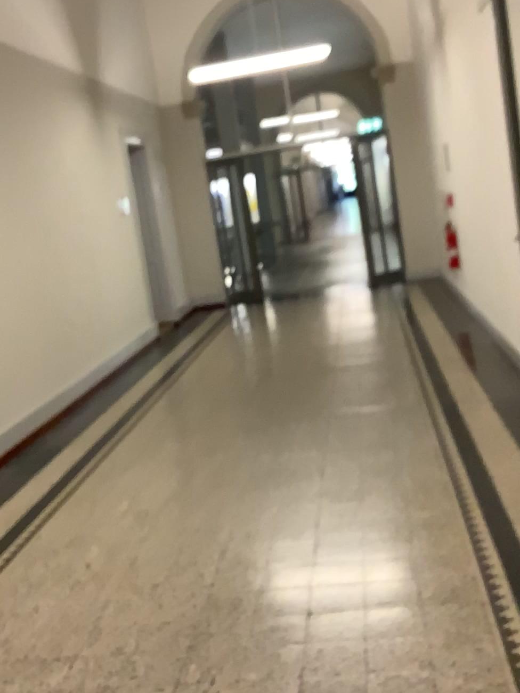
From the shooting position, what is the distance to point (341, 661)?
279 cm

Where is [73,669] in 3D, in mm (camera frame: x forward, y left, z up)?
(2960, 631, -1089)

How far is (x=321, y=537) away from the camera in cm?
376

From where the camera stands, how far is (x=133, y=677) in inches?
113

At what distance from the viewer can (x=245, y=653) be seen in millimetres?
2916

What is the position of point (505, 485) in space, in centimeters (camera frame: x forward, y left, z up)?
(403, -111, -63)

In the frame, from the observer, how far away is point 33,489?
4.96m

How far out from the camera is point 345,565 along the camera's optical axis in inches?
136

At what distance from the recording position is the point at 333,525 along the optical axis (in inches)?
152

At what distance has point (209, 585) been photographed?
345cm

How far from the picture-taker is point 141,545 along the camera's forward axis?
3957 millimetres

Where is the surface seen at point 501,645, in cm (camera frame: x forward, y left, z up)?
(276, -74, -92)
